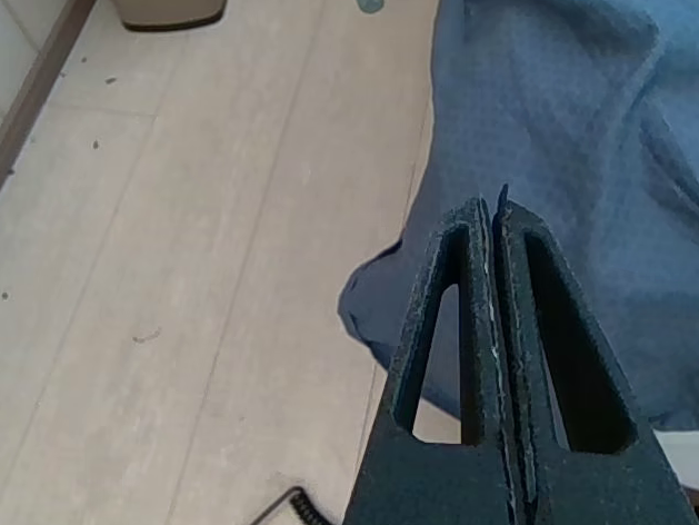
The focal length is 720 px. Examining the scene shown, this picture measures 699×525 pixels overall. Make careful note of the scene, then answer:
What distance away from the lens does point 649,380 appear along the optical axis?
0.38 meters

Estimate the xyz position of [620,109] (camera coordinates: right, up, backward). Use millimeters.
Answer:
(121, 70, -316)

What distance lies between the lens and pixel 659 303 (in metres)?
0.34

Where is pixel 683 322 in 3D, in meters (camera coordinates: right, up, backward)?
(0.166, -0.029, -0.349)

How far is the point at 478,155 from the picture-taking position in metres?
0.37

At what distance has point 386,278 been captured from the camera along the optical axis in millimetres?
498

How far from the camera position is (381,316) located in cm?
50.0

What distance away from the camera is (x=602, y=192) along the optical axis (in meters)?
0.32

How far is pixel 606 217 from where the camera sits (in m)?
0.33

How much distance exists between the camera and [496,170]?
0.36 m

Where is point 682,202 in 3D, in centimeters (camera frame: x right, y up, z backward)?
(15.3, 2.8, -32.1)

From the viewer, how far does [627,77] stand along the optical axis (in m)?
0.31
